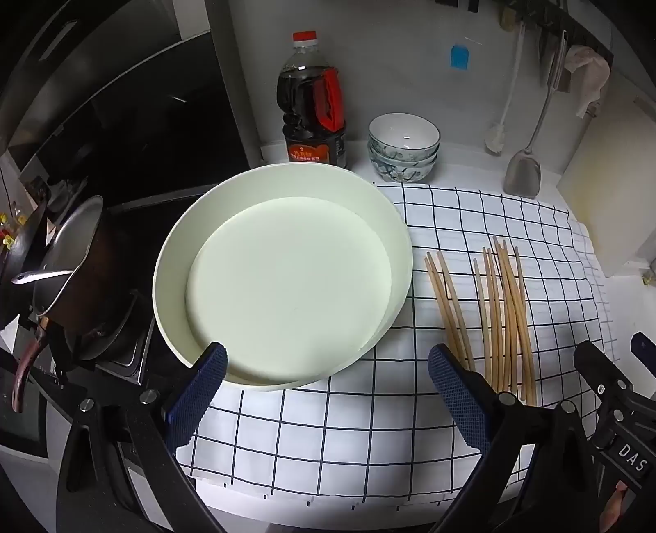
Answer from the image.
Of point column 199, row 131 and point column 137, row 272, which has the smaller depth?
Point column 137, row 272.

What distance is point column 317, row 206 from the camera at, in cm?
35.3 centimetres.

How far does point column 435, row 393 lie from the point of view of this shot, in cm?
23.7 centimetres.

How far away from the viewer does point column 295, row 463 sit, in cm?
20.4 centimetres.

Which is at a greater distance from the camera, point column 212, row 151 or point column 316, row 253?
Point column 212, row 151.

